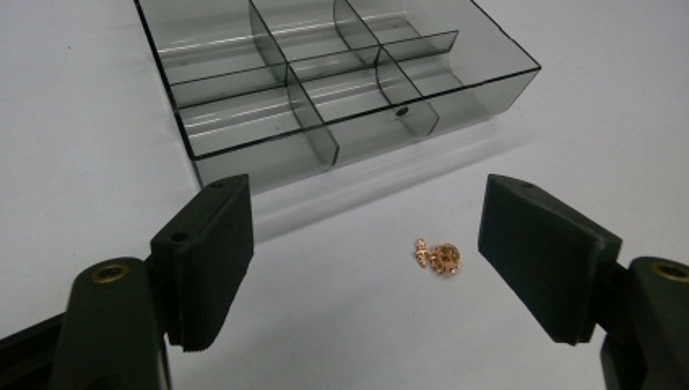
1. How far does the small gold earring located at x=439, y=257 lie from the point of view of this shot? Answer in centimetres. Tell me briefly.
The camera sees the small gold earring located at x=439, y=257 at a depth of 17 cm.
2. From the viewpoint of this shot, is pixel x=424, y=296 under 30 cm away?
yep
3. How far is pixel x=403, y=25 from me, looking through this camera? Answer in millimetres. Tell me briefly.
From where the picture was taken, pixel x=403, y=25 is about 259 mm away.
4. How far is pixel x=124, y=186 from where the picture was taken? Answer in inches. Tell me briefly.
Looking through the camera, pixel x=124, y=186 is about 6 in away.
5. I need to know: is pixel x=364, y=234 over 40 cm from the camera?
nope
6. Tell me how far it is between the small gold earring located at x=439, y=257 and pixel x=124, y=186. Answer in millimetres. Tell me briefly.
distance from the small gold earring located at x=439, y=257 to pixel x=124, y=186 is roughly 151 mm
